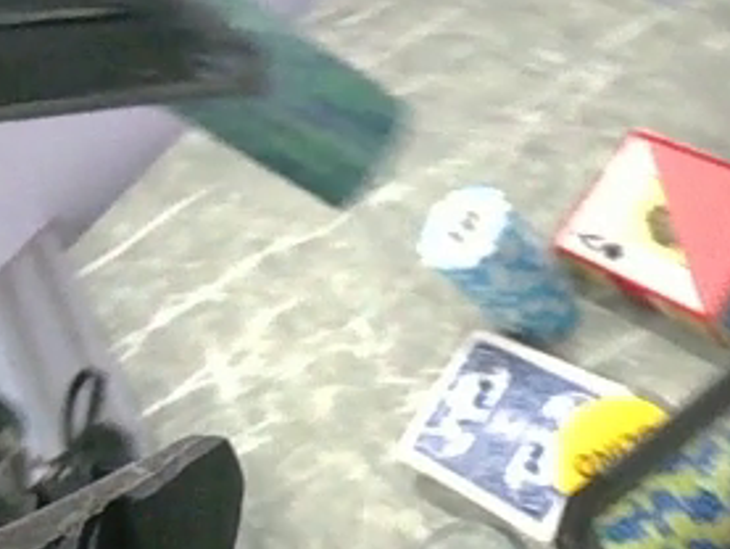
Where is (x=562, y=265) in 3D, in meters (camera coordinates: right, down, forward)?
(0.088, -0.004, 0.501)

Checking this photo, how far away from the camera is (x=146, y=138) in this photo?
0.776 metres

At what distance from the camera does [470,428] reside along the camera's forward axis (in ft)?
1.528

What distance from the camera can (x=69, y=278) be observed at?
2.441ft

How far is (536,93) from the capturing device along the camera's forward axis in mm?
574

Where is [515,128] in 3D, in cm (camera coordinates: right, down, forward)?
(7.6, -7.3, 57.1)

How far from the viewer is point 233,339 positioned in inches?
24.43

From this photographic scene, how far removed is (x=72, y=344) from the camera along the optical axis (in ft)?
2.304

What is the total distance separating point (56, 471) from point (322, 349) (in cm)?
14.7

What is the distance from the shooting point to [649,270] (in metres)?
0.448

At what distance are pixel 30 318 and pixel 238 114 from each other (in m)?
0.456

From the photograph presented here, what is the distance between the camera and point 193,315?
0.653m

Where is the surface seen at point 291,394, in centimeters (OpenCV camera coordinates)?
(-3.4, 5.9, 57.2)

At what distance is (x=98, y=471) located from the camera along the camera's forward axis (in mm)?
606

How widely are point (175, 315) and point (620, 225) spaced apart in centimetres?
28.7
